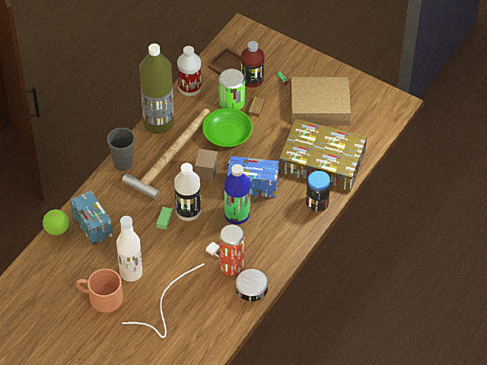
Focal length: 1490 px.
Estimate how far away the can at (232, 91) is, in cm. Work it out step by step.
True span ≈ 11.2 cm
Edges: (232, 69), (232, 108)
Apparent span = 108 - 69 = 39 px
Depth = focal length * true span / apparent span = 1490 * 11.2 / 39 = 427.9 cm
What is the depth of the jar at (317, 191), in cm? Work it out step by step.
True span ≈ 11.4 cm
Edges: (316, 211), (319, 171)
Apparent span = sqrt((319 - 316)^2 + (211 - 171)^2) = 40 px
Depth = focal length * true span / apparent span = 1490 * 11.4 / 40 = 424.6 cm
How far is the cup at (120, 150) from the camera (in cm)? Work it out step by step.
True span ≈ 11.8 cm
Edges: (120, 128), (120, 169)
Apparent span = 169 - 128 = 41 px
Depth = focal length * true span / apparent span = 1490 * 11.8 / 41 = 428.8 cm
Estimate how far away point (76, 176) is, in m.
5.199
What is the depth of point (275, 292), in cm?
390.3
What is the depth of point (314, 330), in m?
4.820
